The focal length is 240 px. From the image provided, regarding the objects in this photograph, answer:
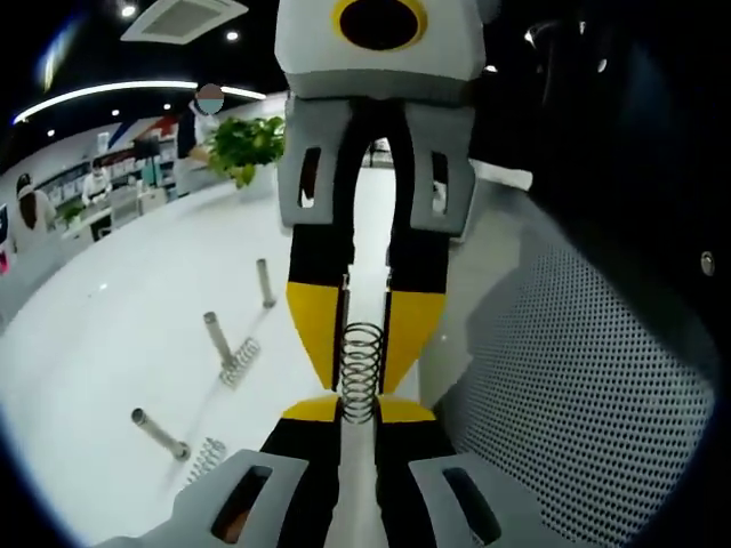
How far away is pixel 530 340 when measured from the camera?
131mm

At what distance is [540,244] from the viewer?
149 millimetres

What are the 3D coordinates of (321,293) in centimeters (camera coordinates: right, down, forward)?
(-1.5, 0.4, 8.7)

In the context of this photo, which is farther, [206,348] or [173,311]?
[173,311]

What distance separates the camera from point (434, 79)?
0.216ft

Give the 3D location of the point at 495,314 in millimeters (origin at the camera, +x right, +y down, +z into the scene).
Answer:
(107, 27, 176)

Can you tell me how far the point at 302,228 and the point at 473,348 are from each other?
0.169m

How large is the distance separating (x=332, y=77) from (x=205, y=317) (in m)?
0.178

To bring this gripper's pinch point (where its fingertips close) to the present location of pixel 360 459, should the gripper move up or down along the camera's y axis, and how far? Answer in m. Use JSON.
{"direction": "down", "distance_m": 0.062}

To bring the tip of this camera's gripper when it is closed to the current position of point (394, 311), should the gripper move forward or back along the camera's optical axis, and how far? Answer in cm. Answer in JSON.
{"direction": "back", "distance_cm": 2.8}

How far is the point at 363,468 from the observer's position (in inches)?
4.95

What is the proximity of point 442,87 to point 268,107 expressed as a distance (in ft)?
15.495

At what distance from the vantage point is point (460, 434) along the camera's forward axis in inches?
5.82

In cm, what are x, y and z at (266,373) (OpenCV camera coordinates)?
(-8.5, 8.1, 19.0)

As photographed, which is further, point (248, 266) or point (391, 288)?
point (248, 266)

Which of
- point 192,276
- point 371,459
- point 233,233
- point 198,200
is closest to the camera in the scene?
point 371,459

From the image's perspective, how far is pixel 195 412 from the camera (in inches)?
5.57

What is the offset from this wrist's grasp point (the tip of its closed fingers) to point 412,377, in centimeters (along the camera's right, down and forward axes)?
(4.0, 2.5, 8.3)

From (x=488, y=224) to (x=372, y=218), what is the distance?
0.380 metres

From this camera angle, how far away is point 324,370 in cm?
9.1

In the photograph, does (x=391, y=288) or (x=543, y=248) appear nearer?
(x=391, y=288)

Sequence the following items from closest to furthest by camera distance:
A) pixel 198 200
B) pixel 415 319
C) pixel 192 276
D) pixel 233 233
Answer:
pixel 415 319 < pixel 192 276 < pixel 233 233 < pixel 198 200

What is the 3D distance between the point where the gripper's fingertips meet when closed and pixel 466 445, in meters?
0.096

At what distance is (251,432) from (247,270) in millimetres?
260

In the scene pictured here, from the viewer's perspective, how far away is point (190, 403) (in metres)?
0.148

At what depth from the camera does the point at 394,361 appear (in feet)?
0.295

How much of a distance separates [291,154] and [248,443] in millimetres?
182
